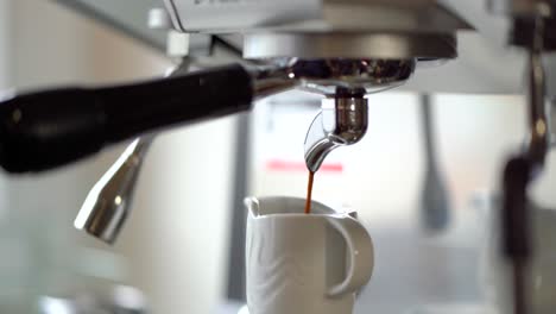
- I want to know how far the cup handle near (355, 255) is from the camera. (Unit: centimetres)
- I'd estimate 73.4 cm.
